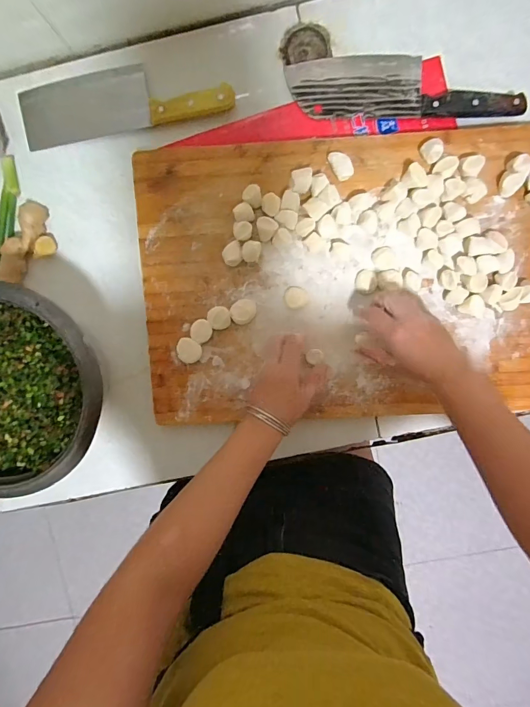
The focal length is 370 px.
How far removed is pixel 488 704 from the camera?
4.175 feet

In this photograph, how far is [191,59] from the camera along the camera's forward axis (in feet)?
1.62

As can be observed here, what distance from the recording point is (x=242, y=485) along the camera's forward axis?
0.40 metres

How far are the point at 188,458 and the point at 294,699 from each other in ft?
1.22

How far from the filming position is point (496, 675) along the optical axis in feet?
4.09

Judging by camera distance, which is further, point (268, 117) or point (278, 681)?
point (268, 117)

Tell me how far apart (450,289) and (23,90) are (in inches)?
25.08

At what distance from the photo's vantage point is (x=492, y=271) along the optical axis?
1.570 feet

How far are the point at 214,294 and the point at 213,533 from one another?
0.974 feet

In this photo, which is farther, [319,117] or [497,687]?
[497,687]

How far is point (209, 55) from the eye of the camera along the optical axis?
49.5 centimetres

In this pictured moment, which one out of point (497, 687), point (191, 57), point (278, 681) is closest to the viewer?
point (278, 681)

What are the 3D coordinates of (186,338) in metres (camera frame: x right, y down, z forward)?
(-0.108, -0.020, 0.511)

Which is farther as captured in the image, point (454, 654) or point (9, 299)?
point (454, 654)

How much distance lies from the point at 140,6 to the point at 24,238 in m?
0.33

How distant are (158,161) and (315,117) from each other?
0.22m

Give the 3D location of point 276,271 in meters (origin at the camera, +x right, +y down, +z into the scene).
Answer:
(0.016, -0.111, 0.505)

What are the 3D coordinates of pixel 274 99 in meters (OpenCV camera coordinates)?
(0.013, -0.344, 0.504)

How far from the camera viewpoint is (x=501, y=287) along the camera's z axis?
476 mm

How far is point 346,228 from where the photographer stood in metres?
0.49

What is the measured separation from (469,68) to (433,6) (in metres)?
0.09

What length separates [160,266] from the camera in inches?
19.98

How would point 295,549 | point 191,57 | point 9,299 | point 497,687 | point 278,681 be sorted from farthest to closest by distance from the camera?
point 497,687 > point 295,549 > point 191,57 > point 9,299 > point 278,681
